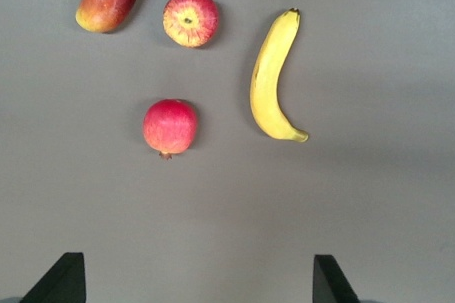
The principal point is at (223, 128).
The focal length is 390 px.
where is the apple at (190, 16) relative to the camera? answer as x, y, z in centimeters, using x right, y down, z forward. [-4.2, -14.4, 49.8]
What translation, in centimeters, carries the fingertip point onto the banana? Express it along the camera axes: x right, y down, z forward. [7.8, -7.9, 39.0]
